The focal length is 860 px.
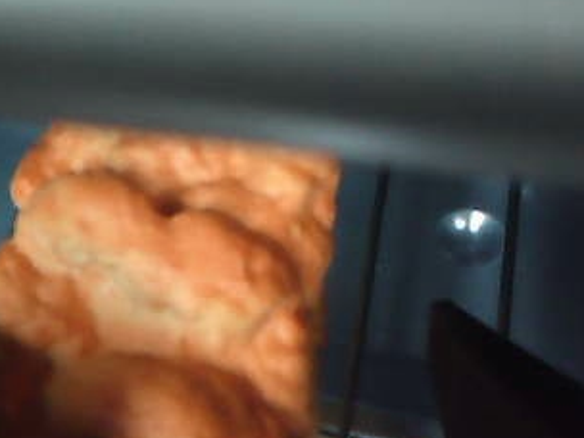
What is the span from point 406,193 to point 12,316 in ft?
0.44

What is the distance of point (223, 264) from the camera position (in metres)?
0.11

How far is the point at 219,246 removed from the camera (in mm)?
112

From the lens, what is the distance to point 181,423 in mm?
105

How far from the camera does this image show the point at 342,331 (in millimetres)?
211

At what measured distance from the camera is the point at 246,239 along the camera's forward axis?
0.11 metres

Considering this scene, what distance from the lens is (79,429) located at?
4.21 inches

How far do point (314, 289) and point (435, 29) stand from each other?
2.49 inches

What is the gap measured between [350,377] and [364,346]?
0.051 feet

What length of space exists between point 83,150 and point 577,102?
0.07 m

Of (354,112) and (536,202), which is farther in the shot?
(536,202)

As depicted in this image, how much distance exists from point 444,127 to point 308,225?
5.3cm

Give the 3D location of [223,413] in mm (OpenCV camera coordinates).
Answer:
(-8, 23, 107)

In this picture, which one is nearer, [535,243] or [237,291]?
[237,291]

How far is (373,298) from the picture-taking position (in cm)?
21.3

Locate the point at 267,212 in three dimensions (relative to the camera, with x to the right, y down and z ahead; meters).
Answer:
(-0.003, -0.001, 0.118)

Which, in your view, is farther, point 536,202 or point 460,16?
point 536,202

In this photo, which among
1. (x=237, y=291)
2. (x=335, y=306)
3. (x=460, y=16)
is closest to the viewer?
(x=460, y=16)

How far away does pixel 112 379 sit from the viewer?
0.355ft

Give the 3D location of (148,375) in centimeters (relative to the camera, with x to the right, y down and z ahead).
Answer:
(-1.8, 1.9, 10.8)

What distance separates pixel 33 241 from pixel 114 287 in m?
0.01

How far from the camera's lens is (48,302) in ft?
0.37

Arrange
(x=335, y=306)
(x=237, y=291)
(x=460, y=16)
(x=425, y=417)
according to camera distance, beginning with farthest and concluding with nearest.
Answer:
(x=335, y=306) → (x=425, y=417) → (x=237, y=291) → (x=460, y=16)
